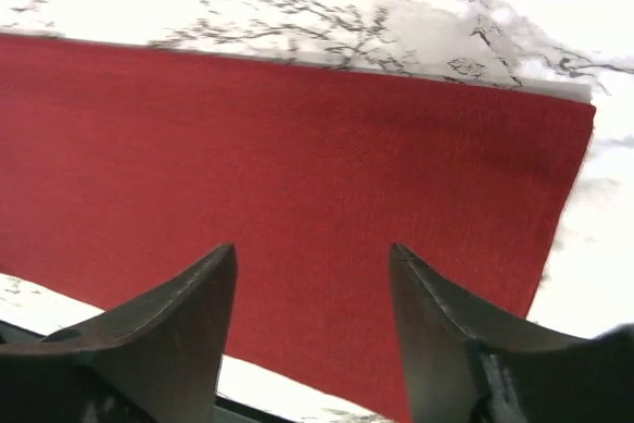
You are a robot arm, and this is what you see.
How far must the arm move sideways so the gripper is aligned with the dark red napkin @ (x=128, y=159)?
Roughly 12.2 centimetres to the left.
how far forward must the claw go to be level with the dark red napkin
Approximately 11.4 centimetres.
